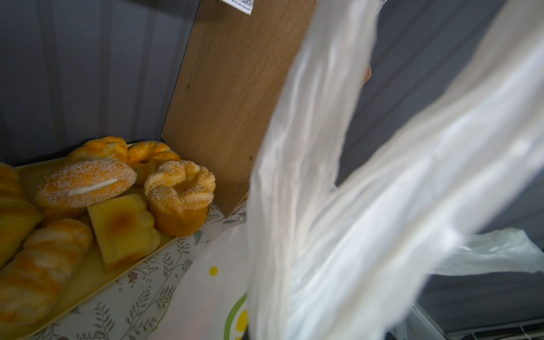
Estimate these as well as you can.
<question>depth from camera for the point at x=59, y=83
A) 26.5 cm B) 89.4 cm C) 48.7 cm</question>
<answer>A</answer>
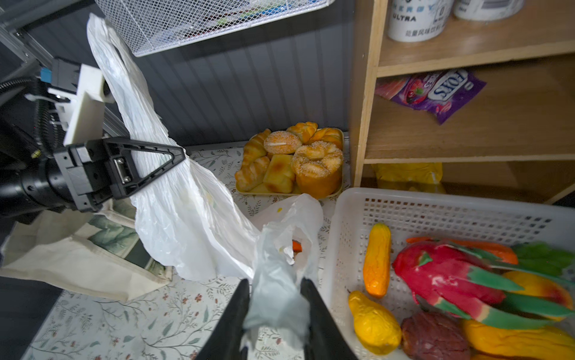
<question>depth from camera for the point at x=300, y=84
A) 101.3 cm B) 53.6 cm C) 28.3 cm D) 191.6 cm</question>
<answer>B</answer>
